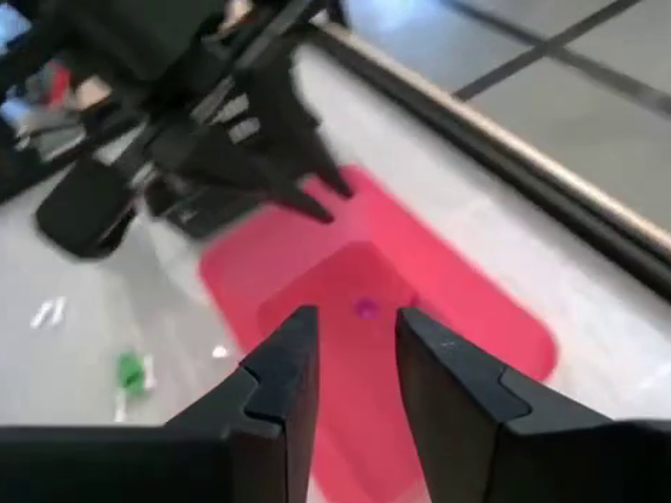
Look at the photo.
**The tiny purple trinket at (365, 305) is how far from the camera? Report lengths in cm.**
Around 31.8 centimeters.

